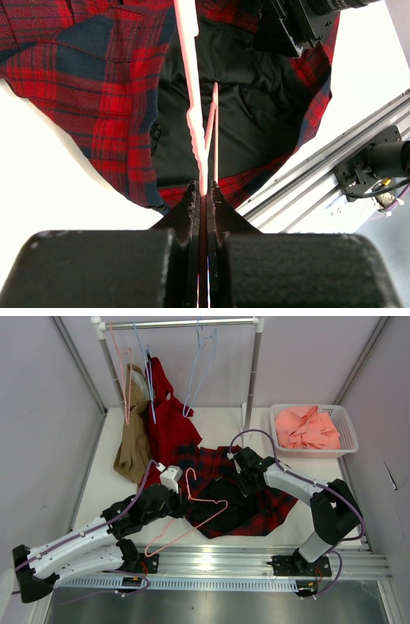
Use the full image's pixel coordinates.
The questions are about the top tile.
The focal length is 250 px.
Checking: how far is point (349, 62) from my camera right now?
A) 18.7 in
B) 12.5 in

A

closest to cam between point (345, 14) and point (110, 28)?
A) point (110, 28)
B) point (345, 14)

A

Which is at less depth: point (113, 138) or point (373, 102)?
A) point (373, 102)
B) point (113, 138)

B

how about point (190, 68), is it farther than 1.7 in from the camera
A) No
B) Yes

B

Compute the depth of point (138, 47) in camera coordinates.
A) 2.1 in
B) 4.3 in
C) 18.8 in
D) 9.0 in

D

